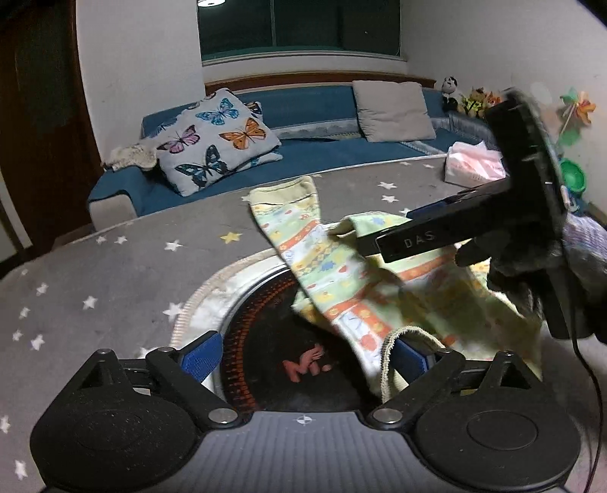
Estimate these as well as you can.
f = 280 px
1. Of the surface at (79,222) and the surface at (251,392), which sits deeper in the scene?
The surface at (79,222).
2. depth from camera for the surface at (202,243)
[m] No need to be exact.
0.4 metres.
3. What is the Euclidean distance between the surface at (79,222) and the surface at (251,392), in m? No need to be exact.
2.2 metres.
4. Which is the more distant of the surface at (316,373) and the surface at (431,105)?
The surface at (431,105).
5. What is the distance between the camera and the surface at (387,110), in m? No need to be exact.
1.7 metres.
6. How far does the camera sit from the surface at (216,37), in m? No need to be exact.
1.7 metres.
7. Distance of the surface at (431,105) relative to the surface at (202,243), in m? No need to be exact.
2.3 metres.
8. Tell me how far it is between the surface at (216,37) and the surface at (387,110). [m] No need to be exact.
1.5 metres.
